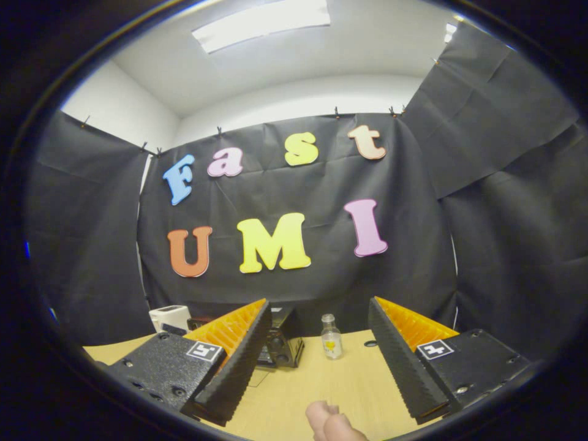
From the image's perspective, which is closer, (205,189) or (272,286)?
(272,286)

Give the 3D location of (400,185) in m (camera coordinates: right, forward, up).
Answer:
(0.579, 0.951, 0.224)

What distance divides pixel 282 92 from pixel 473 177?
79.47 inches

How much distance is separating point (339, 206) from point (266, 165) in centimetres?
51.3

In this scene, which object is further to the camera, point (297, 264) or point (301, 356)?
point (297, 264)

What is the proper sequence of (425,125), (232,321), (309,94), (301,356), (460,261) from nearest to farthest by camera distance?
1. (232,321)
2. (301,356)
3. (460,261)
4. (425,125)
5. (309,94)

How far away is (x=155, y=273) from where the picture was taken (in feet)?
2.98

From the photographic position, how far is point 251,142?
1192 mm

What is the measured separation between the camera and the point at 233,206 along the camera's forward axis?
1.05 m

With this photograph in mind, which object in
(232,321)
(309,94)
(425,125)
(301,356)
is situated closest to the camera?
(232,321)

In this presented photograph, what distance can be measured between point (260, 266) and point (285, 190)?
1.535 feet

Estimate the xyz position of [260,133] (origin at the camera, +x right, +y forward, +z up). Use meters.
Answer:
(-0.243, 1.221, 0.675)

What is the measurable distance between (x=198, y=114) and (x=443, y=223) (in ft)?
9.27

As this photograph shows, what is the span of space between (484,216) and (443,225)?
11.07 inches

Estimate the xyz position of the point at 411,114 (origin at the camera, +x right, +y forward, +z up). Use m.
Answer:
(0.757, 0.961, 0.823)

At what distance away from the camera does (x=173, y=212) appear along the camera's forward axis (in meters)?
1.03

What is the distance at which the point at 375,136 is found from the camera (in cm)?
106.8

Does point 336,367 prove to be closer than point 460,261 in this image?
Yes

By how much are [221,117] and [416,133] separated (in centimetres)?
193.4

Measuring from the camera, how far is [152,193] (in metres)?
1.02

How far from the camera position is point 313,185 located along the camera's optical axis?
3.405 ft

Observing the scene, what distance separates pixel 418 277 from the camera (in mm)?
783

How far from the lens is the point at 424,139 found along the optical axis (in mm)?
907
